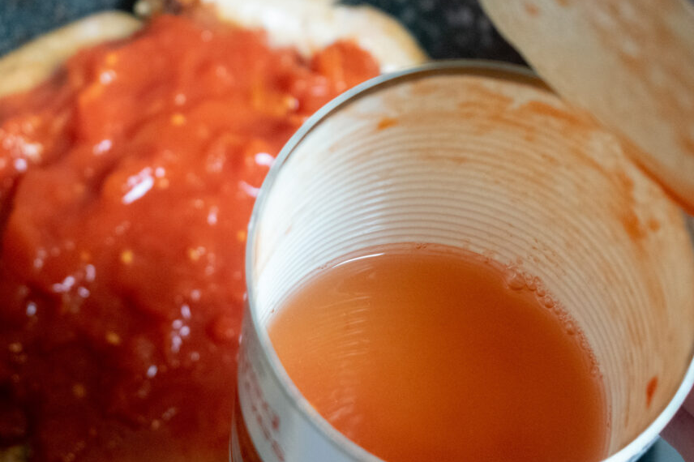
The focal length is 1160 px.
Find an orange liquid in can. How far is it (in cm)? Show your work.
Position in the image: (446, 367)
Opposite edges: (281, 305), (605, 429)
Size in the image = √((605 − 281)² + (429 − 305)²) = 347 px
Actual size ≈ 7.1 cm
Distance from the camera = focal length × actual size / size in the image = 1160 × 7.1 / 347 = 23.7 cm
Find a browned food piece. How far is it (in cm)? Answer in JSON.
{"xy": [7, 83], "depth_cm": 37.6}
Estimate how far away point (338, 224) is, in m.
0.244
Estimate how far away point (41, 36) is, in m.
0.395
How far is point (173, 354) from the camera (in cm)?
31.1
